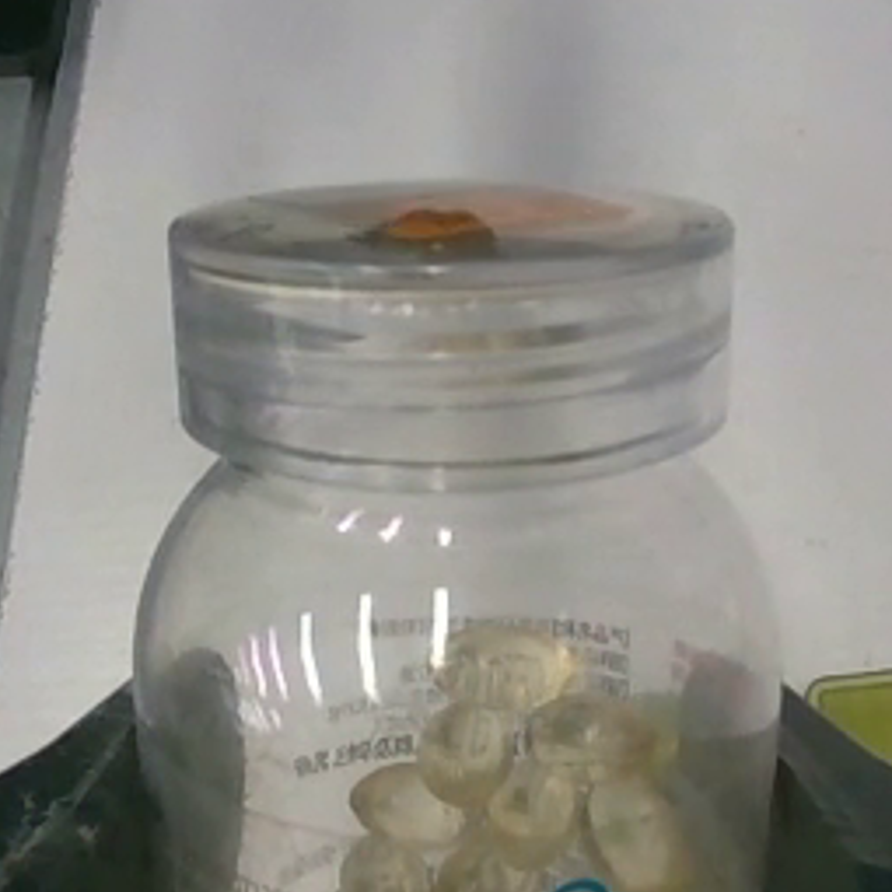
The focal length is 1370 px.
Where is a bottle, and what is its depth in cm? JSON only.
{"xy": [459, 690], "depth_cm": 8.3}
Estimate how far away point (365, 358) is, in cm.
7.9
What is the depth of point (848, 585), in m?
0.36
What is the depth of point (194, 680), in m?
0.09
